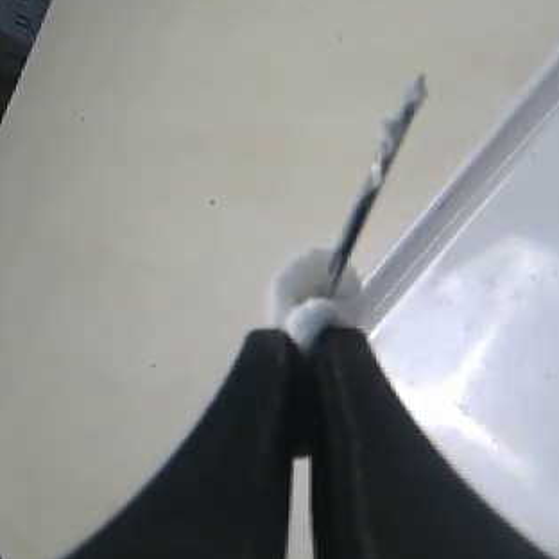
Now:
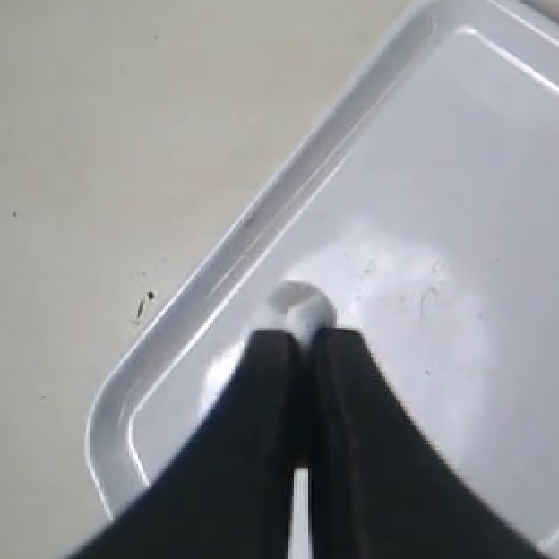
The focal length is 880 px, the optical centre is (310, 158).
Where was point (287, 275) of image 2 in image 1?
[480, 256]
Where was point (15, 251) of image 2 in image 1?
[210, 237]
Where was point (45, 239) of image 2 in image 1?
[239, 226]
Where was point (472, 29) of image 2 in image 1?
out of view
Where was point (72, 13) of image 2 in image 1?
[256, 20]
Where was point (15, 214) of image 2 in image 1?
[209, 204]
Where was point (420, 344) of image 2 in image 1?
out of view
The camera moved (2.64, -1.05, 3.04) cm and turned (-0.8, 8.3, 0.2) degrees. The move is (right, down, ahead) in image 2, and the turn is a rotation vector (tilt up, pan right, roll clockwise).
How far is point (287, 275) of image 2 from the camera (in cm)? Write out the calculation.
Same point in image 1: (480, 256)
Lens distortion: small
Without the rotation = (480, 256) rotated by (0.8, -8.3, -0.2) degrees = (351, 242)
Disparity in x = 351 - 287 = 64 px
Pixels from centre = 351 - 310 = 41 px
Depth = (focal length · move right - pixels from centre · move ahead) / disparity = (880 · 2.64 - 41 · 3.04) / 64 = (2323.2 - 124.64) / 64 = 2198.56 / 64 = 34.4 cm
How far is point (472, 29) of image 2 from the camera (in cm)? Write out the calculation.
Same point in image 1: out of view, so can't triangulate
Estimated depth ≈ 33.7 cm
